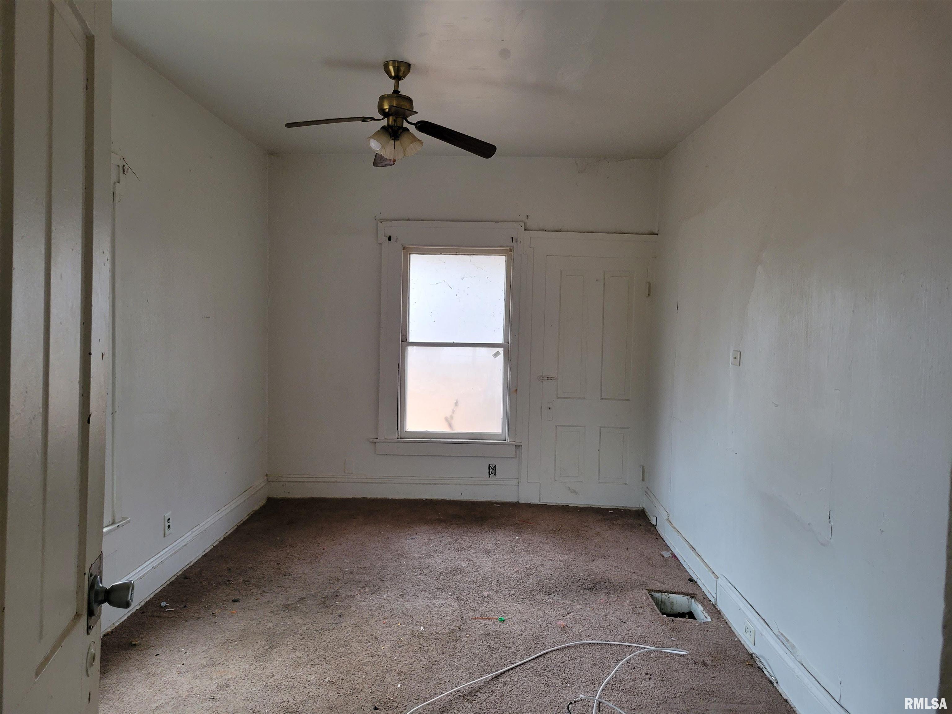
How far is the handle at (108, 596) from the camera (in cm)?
132.1
